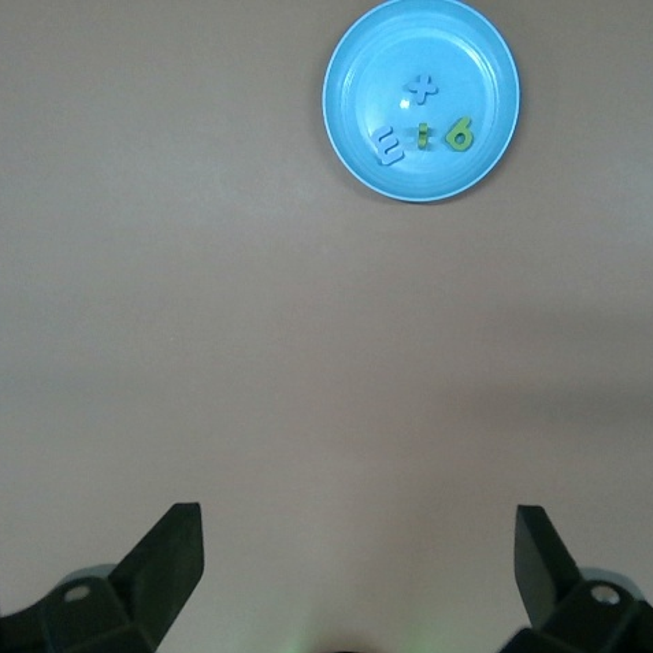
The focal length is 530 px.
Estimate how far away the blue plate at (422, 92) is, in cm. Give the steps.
Real span: about 19.9 cm
Edge pixels: (323, 101), (519, 101)
Span in the image = 519 - 323 = 196 px
Distance = focal length * real span / span in the image = 530 * 19.9 / 196 = 53.8 cm
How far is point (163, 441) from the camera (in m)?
0.64
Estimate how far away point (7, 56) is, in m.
0.57
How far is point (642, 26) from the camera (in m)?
0.54
